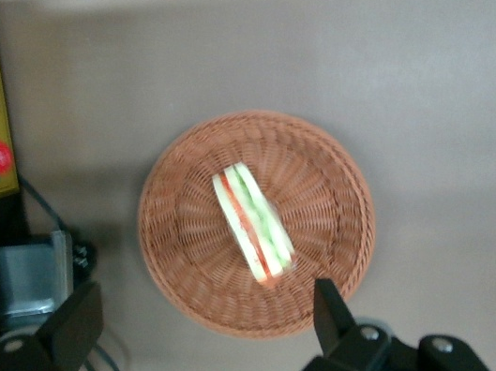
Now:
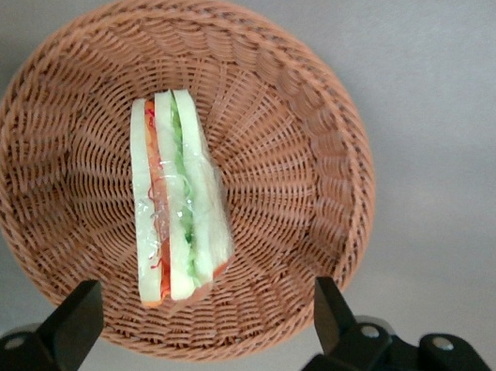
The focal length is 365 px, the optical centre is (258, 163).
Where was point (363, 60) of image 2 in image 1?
[338, 114]
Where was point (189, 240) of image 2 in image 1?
[272, 243]
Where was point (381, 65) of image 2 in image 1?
[349, 113]
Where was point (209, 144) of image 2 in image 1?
[262, 189]
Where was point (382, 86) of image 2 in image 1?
[354, 125]
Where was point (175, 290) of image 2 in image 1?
[273, 271]
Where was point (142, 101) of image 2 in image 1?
[218, 175]
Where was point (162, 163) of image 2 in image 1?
[241, 206]
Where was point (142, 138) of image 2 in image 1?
[225, 195]
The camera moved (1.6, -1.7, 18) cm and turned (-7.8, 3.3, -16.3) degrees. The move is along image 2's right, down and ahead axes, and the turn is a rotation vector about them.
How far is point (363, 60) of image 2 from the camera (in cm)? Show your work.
In image 1: (338, 114)
Lens distortion: small
With the camera's turn undone = (338, 114) rotated by (7.8, -3.3, 16.3) degrees = (336, 86)
Shift in x = 336 − 363 = -27 px
Pixels from centre = 336 − 258 = 78 px
Depth = (focal length × move right − pixels from centre × move ahead) / shift = (365 × 1.6 − 78 × 18) / (-27) = (584 − 1404) / (-27) = -820 / (-27) = 30.4 cm
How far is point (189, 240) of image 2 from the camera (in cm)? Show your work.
In image 1: (272, 243)
Lens distortion: small
With the camera's turn undone = (272, 243) rotated by (7.8, -3.3, 16.3) degrees = (236, 191)
Shift in y = 191 − 240 = -49 px
Pixels from centre = 191 − 163 = 28 px
Depth = (focal length × move down − pixels from centre × move ahead) / shift = (365 × (-1.7) − 28 × 18) / (-49) = (-620.5 − 504) / (-49) = -1124.5 / (-49) = 22.9 cm
